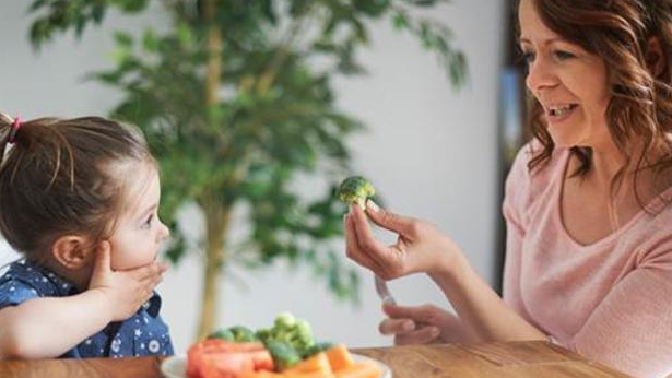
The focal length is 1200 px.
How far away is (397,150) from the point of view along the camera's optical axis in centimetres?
379

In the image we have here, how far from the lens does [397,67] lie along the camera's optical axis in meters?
3.77

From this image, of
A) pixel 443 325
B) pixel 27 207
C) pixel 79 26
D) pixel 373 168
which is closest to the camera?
pixel 27 207

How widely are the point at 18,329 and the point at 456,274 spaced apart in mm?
649

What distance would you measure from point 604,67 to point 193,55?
68.3 inches

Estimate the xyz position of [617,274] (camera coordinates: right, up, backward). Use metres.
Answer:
(0.43, -0.13, -1.85)

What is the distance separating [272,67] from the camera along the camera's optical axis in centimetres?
347

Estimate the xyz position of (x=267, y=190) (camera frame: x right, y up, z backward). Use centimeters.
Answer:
(-19, 0, -340)

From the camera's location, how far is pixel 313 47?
347 centimetres

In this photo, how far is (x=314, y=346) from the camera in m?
1.30

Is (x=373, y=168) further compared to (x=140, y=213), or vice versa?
(x=373, y=168)

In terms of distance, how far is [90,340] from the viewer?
165 centimetres

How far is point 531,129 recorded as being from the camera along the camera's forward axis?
2.13 m

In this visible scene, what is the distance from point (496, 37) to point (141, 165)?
7.53 ft

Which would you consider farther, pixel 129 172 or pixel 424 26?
pixel 424 26

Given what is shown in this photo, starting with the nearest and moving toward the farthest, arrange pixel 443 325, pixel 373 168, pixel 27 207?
pixel 27 207
pixel 443 325
pixel 373 168

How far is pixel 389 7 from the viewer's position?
3.31 m

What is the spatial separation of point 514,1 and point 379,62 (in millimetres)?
1744

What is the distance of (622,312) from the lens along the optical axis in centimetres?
175

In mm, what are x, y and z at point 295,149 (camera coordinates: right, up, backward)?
(-114, 112, -3389)

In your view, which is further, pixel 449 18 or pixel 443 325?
pixel 449 18

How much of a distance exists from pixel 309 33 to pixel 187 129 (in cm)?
51

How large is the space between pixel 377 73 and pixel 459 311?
6.47 ft
